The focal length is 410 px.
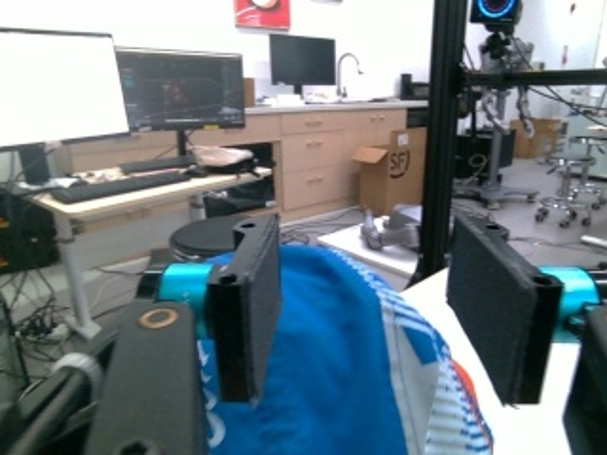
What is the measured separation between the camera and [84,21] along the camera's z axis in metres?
2.525

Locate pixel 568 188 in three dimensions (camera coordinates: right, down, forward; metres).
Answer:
(2.143, -0.314, 3.198)

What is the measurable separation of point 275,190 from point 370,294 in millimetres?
2883

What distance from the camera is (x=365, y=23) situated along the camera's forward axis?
3656mm

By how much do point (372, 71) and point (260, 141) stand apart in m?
1.648

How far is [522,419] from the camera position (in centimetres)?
40.5

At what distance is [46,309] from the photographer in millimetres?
1857

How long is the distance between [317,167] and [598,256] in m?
1.944

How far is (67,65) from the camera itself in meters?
1.427

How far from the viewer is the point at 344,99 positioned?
3.586 metres

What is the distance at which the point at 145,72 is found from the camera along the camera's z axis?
1.680 meters

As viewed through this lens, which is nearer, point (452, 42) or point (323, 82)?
point (452, 42)

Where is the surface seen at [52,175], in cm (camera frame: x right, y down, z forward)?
(-91.3, -19.0, 154.6)

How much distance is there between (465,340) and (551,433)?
0.162m

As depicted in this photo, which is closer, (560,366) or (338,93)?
(560,366)

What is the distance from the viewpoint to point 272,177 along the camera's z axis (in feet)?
9.717

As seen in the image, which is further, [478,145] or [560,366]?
[478,145]

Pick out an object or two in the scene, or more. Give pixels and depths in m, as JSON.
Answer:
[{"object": "keyboard desk", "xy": [131, 190], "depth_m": 1.426}]
